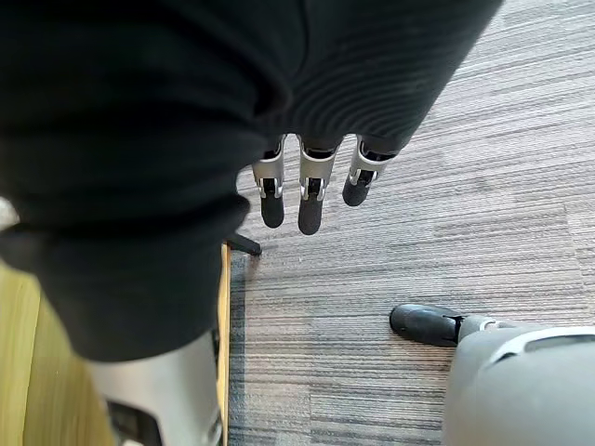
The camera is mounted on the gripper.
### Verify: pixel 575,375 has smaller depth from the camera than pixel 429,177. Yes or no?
yes

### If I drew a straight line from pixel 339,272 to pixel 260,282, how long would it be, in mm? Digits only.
179

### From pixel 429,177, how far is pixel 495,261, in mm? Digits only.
192

